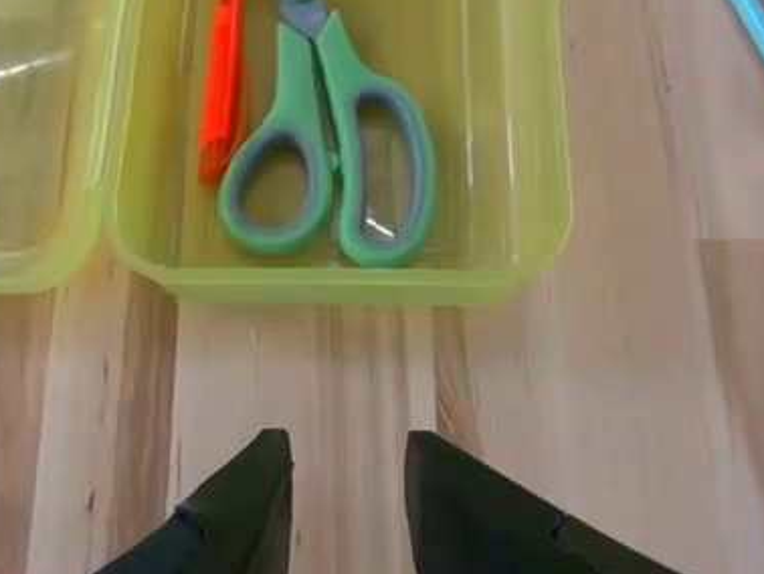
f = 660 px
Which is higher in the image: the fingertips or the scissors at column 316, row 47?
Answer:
The scissors at column 316, row 47.
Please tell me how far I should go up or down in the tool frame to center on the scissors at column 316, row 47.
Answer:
Up 7.9 cm.
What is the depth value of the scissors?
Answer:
About 25.3 cm.
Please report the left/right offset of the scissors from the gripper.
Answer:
Left 0.4 cm.
